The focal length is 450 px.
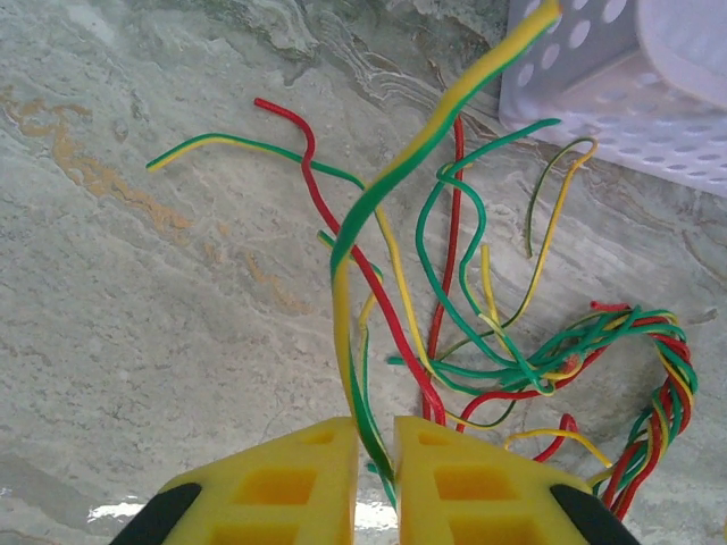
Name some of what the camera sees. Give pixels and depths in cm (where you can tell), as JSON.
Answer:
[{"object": "single green-and-yellow cable", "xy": [415, 148]}, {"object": "lilac basket", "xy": [636, 91], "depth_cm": 14.7}]

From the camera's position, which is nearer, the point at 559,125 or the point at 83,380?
the point at 83,380

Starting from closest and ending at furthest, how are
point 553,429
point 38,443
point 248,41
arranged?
point 38,443 → point 248,41 → point 553,429

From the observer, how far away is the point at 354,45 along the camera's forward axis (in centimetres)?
18.3

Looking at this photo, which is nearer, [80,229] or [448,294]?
[80,229]

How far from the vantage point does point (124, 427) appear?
5.86 inches

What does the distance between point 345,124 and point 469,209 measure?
0.214ft

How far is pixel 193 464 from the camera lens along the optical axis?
0.155 m

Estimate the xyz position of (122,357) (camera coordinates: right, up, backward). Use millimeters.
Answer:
(-84, -28, -150)

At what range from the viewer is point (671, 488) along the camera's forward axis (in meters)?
0.230

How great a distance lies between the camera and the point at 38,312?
0.466ft

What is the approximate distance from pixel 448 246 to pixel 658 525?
0.184m

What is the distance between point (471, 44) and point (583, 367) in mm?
157

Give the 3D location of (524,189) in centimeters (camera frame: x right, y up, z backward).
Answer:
(7.3, 3.9, -20.8)

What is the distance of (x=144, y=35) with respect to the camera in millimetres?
156

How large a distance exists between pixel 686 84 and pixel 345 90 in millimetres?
116

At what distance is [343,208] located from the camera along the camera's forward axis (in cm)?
17.8

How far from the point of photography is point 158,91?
0.157m
